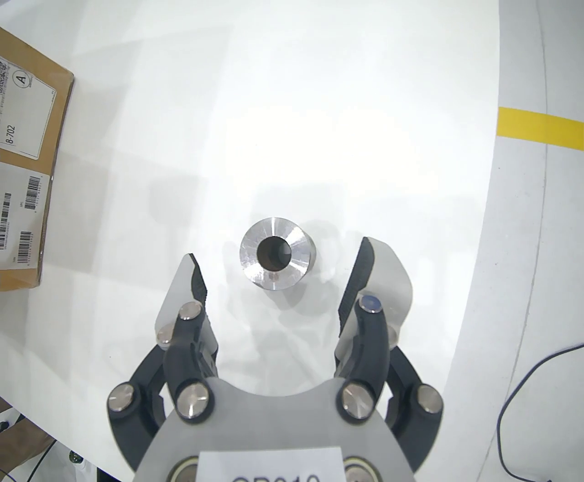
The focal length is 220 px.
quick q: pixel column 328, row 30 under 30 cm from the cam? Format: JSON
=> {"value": true}
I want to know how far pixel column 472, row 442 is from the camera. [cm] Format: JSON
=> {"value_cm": 62.0}
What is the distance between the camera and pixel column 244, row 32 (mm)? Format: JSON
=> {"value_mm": 171}
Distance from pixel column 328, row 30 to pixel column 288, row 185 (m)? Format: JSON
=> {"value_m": 0.124}
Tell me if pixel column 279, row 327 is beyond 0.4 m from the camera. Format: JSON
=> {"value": false}
